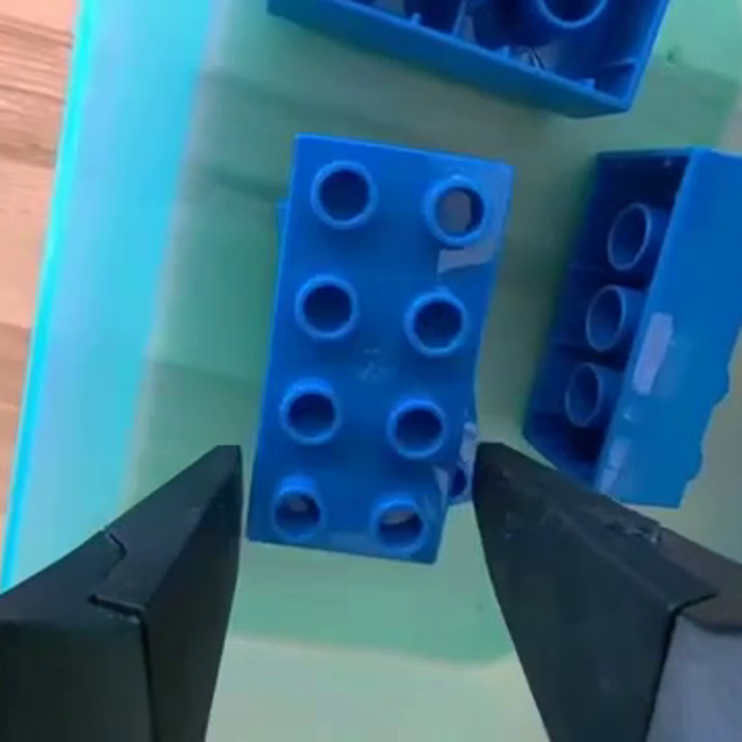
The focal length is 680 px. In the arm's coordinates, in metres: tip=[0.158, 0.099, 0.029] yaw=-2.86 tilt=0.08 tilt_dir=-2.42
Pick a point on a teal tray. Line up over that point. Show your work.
Teal tray: pixel (120, 310)
Spot straight below the gripper: (377, 482)
Gap right in the image: about -0.046 m
Gap up in the image: about 0.020 m
Image right, in the arm's axes = (cos(yaw), sin(yaw)) = (cos(-2.86), sin(-2.86)) = (-0.961, -0.278)
Image up, in the arm's axes = (-sin(yaw), cos(yaw)) = (0.278, -0.961)
Move = gap right * image right + gap up * image up = -0.046 * (-0.961, -0.278) + 0.020 * (0.278, -0.961) = (0.050, -0.006) m
New position = tip + move = (0.158, 0.099) + (0.050, -0.006) = (0.208, 0.093) m
Distance to move = sqrt(0.050^2 + (-0.006)^2) = 0.050 m
Lined up already (within 0.02 m)? 0.050 >= 0.02, so no
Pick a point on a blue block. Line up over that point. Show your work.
Blue block: pixel (365, 328)
Spot straight below the gripper: (377, 482)
Gap right in the image: about -0.004 m
Gap up in the image: about 0.027 m
Image right, in the arm's axes = (cos(yaw), sin(yaw)) = (cos(-2.86), sin(-2.86)) = (-0.961, -0.278)
Image up, in the arm's axes = (-sin(yaw), cos(yaw)) = (0.278, -0.961)
Move = gap right * image right + gap up * image up = -0.004 * (-0.961, -0.278) + 0.027 * (0.278, -0.961) = (0.011, -0.025) m
New position = tip + move = (0.158, 0.099) + (0.011, -0.025) = (0.169, 0.074) m
Distance to move = sqrt(0.011^2 + (-0.025)^2) = 0.027 m
Lined up already (within 0.02 m)? 0.027 >= 0.02, so no
